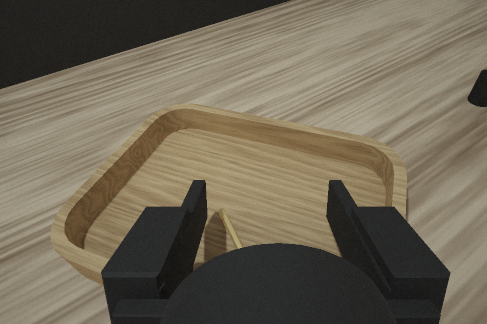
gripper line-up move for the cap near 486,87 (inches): 6 right / 2 up
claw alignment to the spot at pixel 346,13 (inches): 4 right / 4 up
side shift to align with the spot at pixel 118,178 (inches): 4 left
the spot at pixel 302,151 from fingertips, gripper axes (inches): 1 right / 0 up / 2 forward
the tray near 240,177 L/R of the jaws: left
